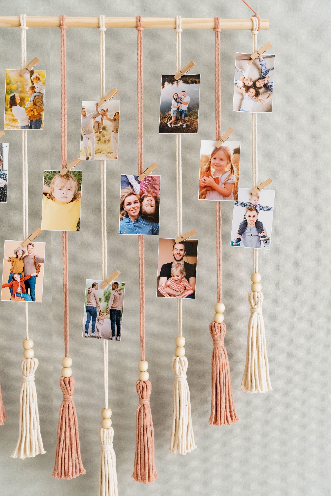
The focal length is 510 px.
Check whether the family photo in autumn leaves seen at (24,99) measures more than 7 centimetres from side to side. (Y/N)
N
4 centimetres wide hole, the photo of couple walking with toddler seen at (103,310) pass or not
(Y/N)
N
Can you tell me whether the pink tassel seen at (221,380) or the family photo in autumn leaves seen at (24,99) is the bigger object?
The pink tassel
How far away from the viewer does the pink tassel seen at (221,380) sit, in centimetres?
Roughly 68.1 centimetres
